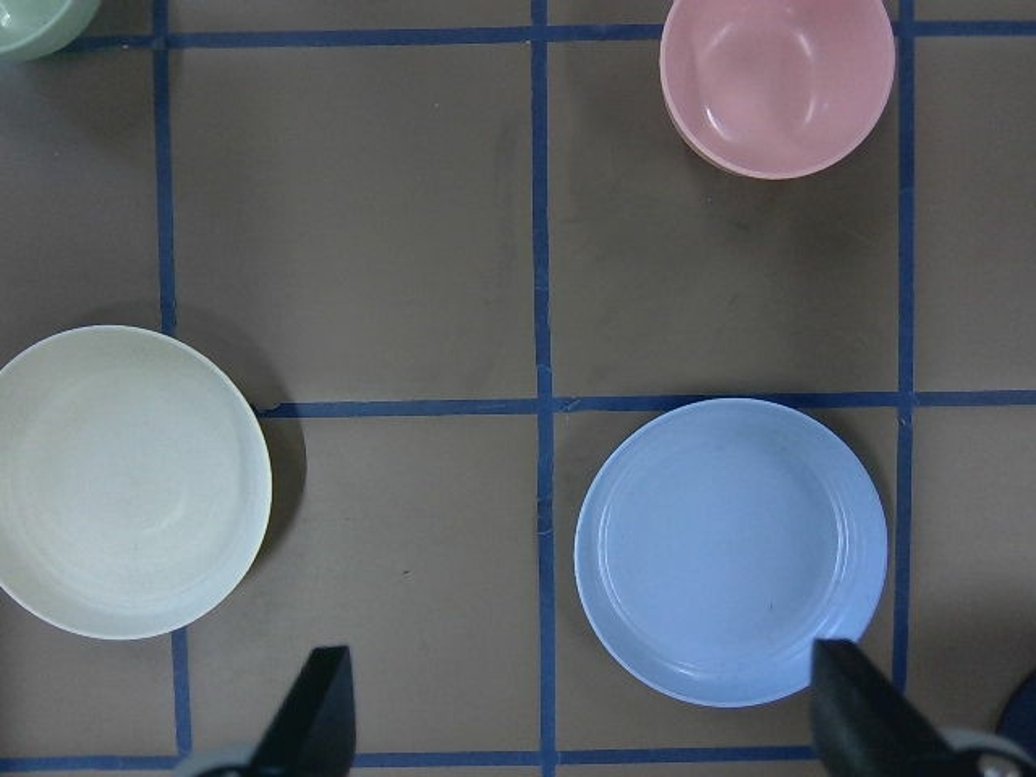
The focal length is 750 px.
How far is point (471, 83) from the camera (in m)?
0.485
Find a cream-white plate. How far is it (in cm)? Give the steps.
Location: (130, 479)
Edges: (135, 327), (135, 638)
Size in pixels = 638 - 327 = 311 px
True size ≈ 20.0 cm
Distance from the camera = focal length · true size / size in pixels = 750 · 20.0 / 311 = 48.2 cm
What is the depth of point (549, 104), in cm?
48.6
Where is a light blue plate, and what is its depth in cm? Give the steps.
Location: (732, 549)
Edges: (613, 656), (845, 445)
Size in pixels = √((845 - 613)² + (656 - 445)²) = 314 px
True size ≈ 20.3 cm
Distance from the camera = focal length · true size / size in pixels = 750 · 20.3 / 314 = 48.5 cm
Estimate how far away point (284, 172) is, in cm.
48.8
